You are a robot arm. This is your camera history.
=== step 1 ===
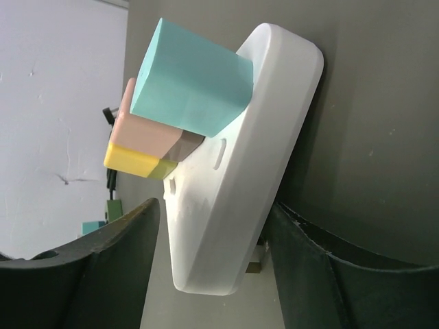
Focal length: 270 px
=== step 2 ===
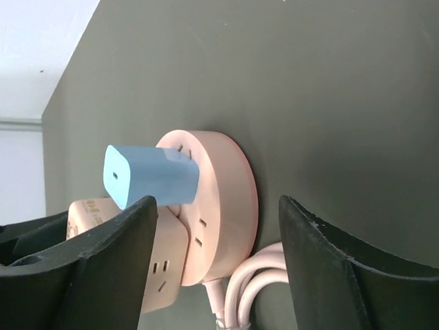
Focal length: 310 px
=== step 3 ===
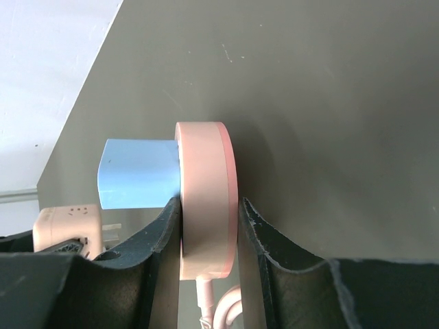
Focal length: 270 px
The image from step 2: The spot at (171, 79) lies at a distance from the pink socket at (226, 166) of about 13.0 cm.
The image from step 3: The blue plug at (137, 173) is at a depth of 14.6 cm.
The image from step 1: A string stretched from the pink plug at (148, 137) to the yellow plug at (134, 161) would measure 3.1 cm.
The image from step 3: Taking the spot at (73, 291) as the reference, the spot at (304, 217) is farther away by 13.5 cm.
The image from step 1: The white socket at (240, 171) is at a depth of 11.7 cm.
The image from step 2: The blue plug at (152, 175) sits 16.4 cm from the camera.
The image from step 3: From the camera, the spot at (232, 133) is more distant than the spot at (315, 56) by 5.2 cm.
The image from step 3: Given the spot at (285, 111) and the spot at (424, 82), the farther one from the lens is the spot at (285, 111).
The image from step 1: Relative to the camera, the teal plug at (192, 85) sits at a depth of 10.3 cm.
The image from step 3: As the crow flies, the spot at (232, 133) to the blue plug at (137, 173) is 9.0 cm.
